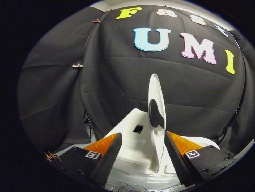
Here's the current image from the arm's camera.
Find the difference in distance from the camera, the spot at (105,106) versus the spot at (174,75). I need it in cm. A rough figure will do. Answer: 28 cm
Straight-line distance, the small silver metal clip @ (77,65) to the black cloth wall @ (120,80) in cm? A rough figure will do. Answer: 49 cm
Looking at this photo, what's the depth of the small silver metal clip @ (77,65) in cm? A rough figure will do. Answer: 71 cm
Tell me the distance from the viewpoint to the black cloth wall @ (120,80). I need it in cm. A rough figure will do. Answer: 73 cm
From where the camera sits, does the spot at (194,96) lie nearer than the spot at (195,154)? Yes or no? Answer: no
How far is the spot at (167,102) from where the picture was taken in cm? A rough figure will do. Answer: 67 cm
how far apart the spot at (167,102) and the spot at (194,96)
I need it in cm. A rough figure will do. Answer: 26 cm
